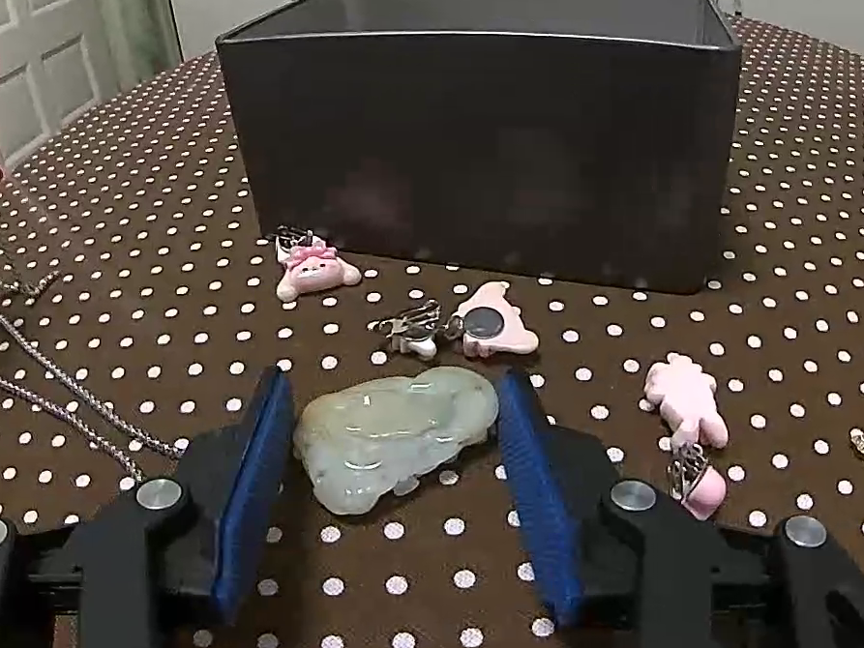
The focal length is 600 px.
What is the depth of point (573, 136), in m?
0.14
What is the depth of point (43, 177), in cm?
26.8
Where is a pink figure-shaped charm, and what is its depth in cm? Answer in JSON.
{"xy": [315, 270], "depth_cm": 16.5}
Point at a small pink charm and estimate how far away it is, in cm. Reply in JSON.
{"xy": [492, 327], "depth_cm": 13.8}
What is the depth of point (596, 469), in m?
0.08
